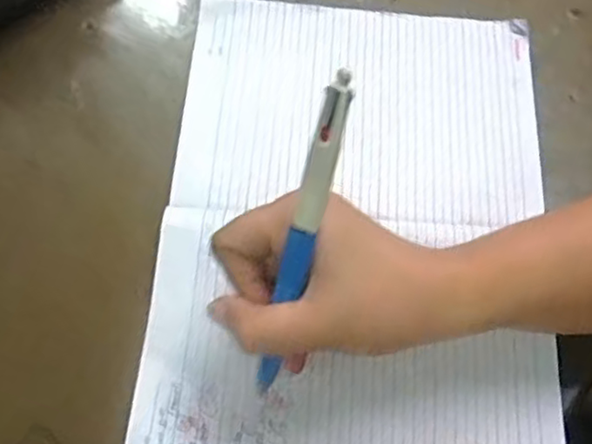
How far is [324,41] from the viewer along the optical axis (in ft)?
1.354

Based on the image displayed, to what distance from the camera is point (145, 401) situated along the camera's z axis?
11.92 inches

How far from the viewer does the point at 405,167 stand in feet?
1.213

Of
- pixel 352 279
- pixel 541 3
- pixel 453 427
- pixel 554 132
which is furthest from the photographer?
pixel 541 3

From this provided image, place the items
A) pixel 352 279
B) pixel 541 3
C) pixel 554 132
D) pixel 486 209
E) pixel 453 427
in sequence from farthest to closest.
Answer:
pixel 541 3, pixel 554 132, pixel 486 209, pixel 453 427, pixel 352 279

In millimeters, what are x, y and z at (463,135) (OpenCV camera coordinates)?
(97, -50, 382)

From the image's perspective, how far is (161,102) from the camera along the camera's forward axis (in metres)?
0.401

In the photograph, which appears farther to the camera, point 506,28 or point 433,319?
point 506,28

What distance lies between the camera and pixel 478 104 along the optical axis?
0.393 metres

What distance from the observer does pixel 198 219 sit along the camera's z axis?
347mm

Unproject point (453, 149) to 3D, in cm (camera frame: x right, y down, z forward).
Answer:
(9.0, -4.1, 37.8)

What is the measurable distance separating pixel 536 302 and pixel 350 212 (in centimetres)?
8.9

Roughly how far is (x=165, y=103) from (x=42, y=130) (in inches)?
2.84

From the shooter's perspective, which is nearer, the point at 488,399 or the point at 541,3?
the point at 488,399

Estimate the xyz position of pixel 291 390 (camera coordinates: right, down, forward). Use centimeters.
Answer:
(-0.2, 8.0, 31.2)

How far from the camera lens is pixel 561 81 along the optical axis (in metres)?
0.408

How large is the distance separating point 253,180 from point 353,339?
0.134 metres

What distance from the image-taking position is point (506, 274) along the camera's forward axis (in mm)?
274

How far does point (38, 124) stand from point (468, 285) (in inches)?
10.47

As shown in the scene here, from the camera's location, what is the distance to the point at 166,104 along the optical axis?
40.1 cm

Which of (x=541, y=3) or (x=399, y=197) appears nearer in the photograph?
(x=399, y=197)

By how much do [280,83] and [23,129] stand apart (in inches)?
5.91
